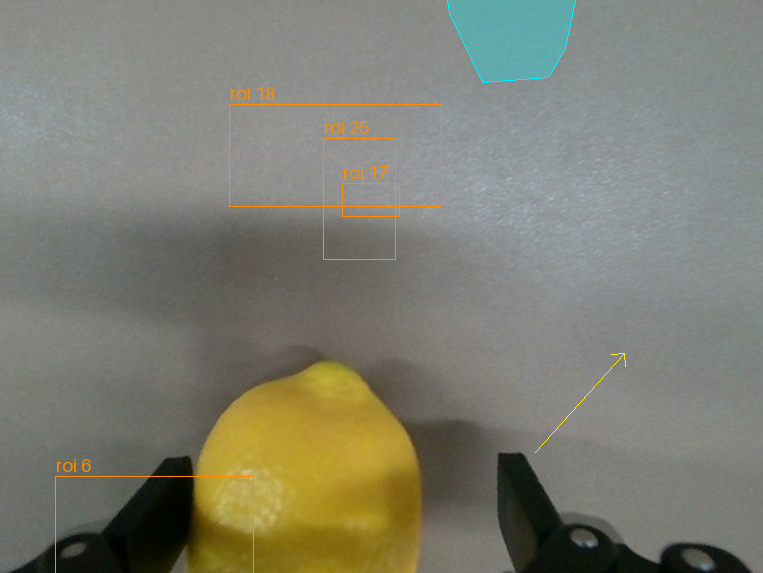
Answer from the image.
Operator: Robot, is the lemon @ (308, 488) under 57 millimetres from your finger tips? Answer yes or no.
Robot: yes
